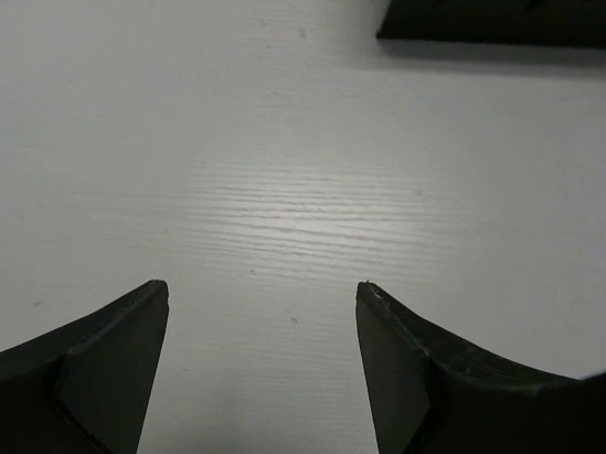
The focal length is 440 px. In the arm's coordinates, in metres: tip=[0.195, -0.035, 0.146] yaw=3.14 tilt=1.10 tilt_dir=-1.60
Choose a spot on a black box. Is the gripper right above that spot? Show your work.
Black box: pixel (505, 12)
Spot straight below the gripper: (257, 313)
Error right in the picture ~ 0.165 m
Error up in the picture ~ 0.198 m
Picture right, in the arm's axes = (cos(yaw), sin(yaw)) = (cos(3.14), sin(3.14)) = (-1.000, 0.002)
Picture up, in the arm's axes = (-sin(yaw), cos(yaw)) = (-0.002, -1.000)
Move = error right * picture right + error up * picture up = 0.165 * (-1.000, 0.002) + 0.198 * (-0.002, -1.000) = (-0.165, -0.198) m
New position = tip + move = (0.195, -0.035) + (-0.165, -0.198) = (0.030, -0.233) m
Distance to move = sqrt((-0.165)**2 + (-0.198)**2) = 0.258 m
Lined up (within 0.02 m)? 0.258 >= 0.02, so no
